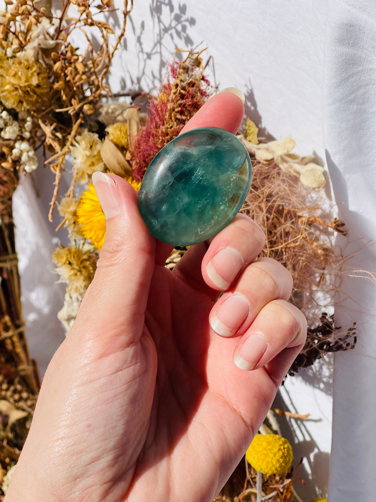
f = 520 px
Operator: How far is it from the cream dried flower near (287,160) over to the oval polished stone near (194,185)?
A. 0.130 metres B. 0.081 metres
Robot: B. 0.081 metres
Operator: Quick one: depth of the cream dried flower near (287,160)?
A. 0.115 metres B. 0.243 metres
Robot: B. 0.243 metres
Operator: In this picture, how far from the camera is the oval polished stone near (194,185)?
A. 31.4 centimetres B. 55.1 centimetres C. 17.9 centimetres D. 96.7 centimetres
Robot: C. 17.9 centimetres
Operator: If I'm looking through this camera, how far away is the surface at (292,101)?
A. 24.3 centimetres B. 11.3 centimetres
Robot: A. 24.3 centimetres
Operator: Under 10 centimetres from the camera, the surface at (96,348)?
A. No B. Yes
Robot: A. No
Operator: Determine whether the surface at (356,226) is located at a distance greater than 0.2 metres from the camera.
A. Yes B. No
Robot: A. Yes
